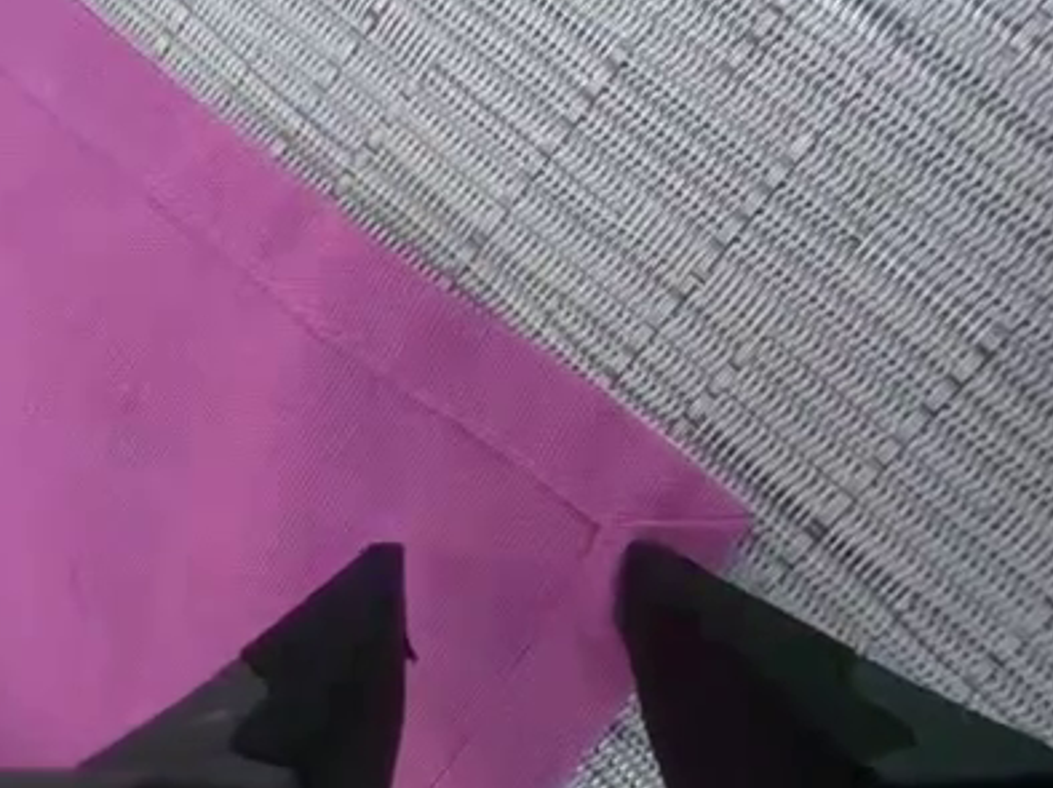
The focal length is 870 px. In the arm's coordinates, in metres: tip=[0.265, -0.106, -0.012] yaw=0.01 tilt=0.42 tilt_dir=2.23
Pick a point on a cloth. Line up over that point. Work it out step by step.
Cloth: at (36, 391)
Where the gripper would land: (537, 572)
Gap right in the picture ≈ -0.082 m
Gap up in the picture ≈ 0.025 m
Picture right, in the arm's axes = (cos(yaw), sin(yaw)) = (cos(0.01), sin(0.01)) = (1.000, 0.010)
Picture up, in the arm's axes = (-sin(yaw), cos(yaw)) = (-0.010, 1.000)
Move = gap right · picture right + gap up · picture up = -0.082 · (1.000, 0.010) + 0.025 · (-0.010, 1.000) = (-0.082, 0.024) m
New position = tip + move = (0.265, -0.106) + (-0.082, 0.024) = (0.183, -0.082) m
Distance to move = √((-0.082)² + 0.024²) = 0.085 m
Lined up already (within 0.02 m)? 0.085 ≥ 0.02, so no
